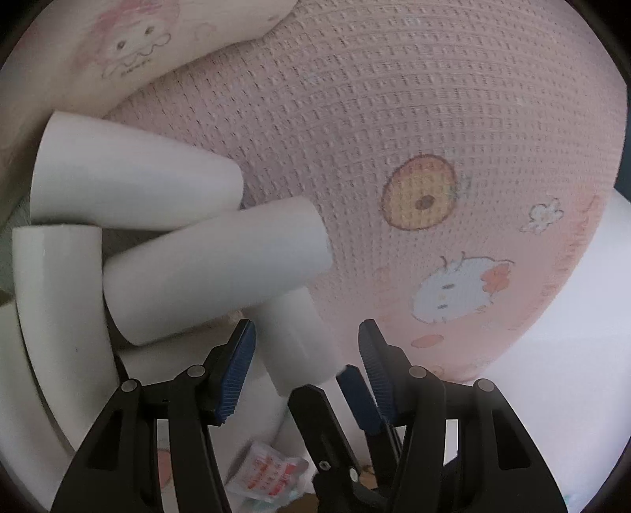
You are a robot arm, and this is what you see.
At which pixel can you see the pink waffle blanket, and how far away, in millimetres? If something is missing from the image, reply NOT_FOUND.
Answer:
(375, 118), 121 millimeters
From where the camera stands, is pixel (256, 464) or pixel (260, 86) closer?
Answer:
pixel (260, 86)
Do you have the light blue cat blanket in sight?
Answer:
no
